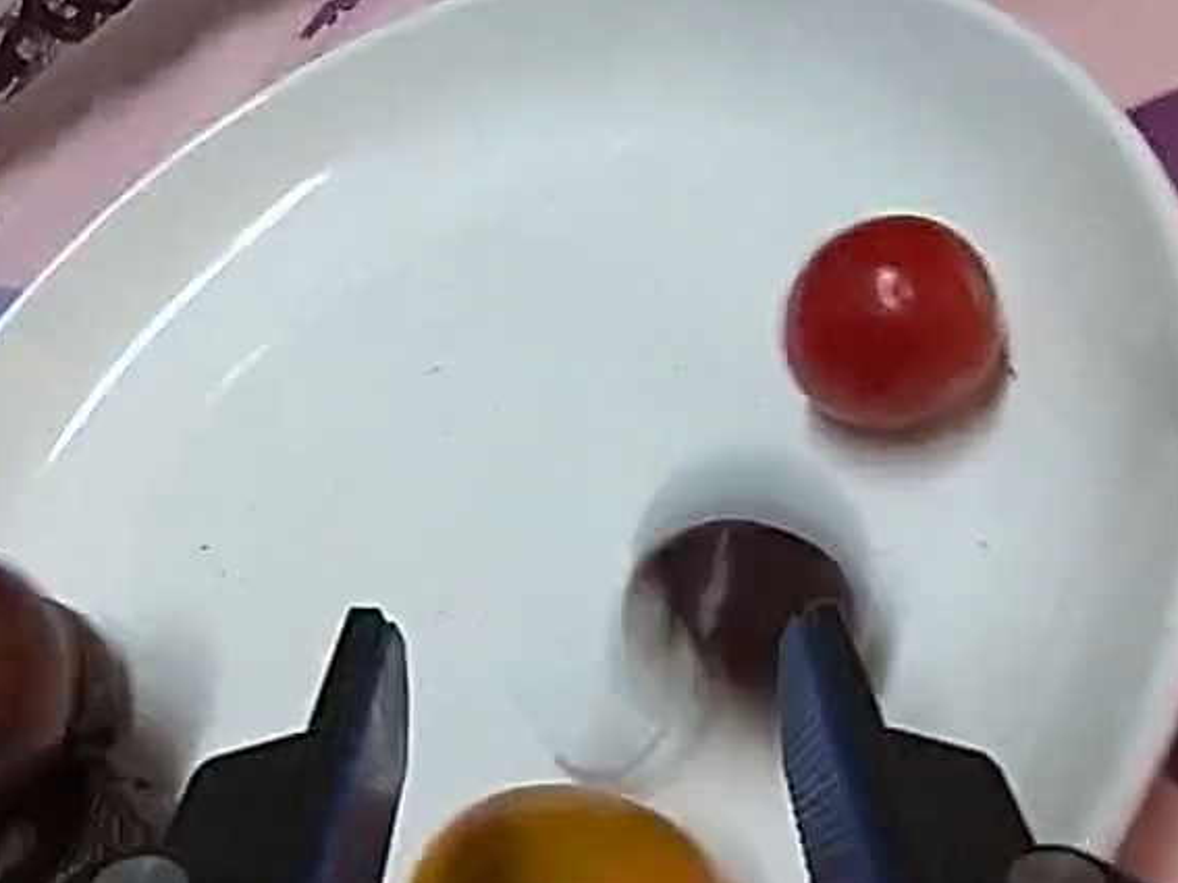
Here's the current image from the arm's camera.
Where should a highlight box go to cover the red fruit at column 892, row 320, left or right?
right
Of the two sideways gaps around the white plate at column 408, row 348, is the gap to the left border the larger one?
no
